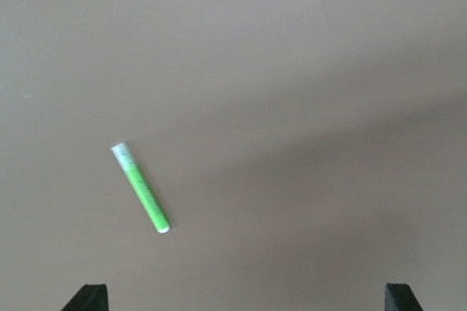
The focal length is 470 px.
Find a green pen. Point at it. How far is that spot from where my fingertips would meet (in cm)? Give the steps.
Where the fingertips would meet: at (248, 294), depth: about 16.4 cm
Green pen: at (122, 153), depth: about 60.4 cm
Ahead = object depth - fingertip depth = 60.4 - 16.4 = 44.0 cm
Right of the fingertips: about -19.0 cm
Down from the fingertips: about -1.5 cm
Straight-line distance = sqrt(ahead^2 + right^2 + down^2) = sqrt(44.0^2 + (-19.0)^2 + (-1.5)^2) = 48.0 cm
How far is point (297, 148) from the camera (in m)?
0.584
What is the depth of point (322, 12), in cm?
53.9
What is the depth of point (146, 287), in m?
0.655
